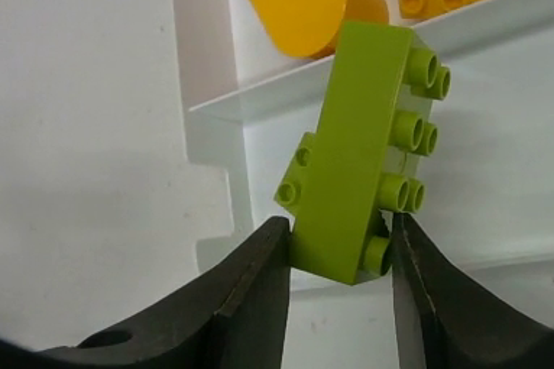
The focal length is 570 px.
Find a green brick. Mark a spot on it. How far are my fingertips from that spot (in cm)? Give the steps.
Where the fingertips would meet: at (341, 227), depth ≈ 14.9 cm
Green brick: at (350, 171), depth ≈ 13.7 cm
Ahead = object depth − fingertip depth = 13.7 − 14.9 = -1.2 cm
Right of the fingertips ≈ 0.3 cm
Down from the fingertips ≈ -1.5 cm
Total distance = √(ahead² + right² + down²) = √((-1.2)² + 0.3² + (-1.5)²) = 1.9 cm
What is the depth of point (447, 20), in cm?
18.8
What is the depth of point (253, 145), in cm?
26.4
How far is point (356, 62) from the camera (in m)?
0.141
